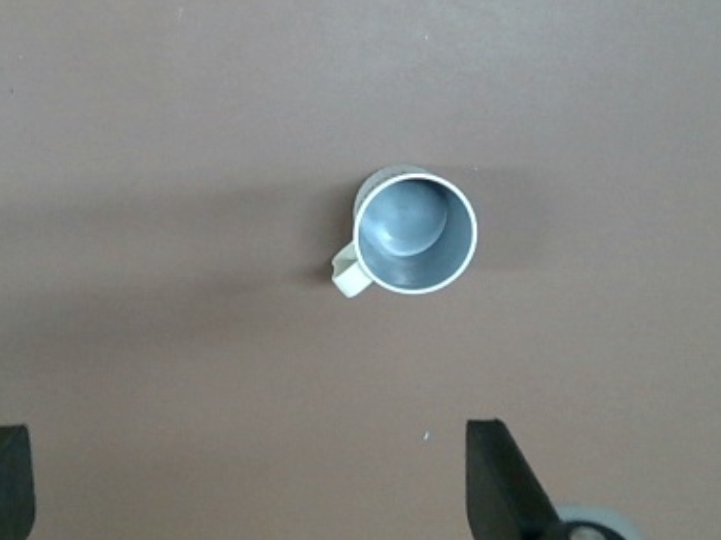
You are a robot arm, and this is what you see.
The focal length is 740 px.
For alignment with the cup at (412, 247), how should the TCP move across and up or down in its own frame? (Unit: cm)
Go 10.5 centimeters right and 5.6 centimeters down.
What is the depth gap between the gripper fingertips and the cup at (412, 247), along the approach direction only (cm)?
About 42.7 centimeters.
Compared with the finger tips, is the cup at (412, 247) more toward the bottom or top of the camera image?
The cup at (412, 247) is closer to the top edge than the finger tips.
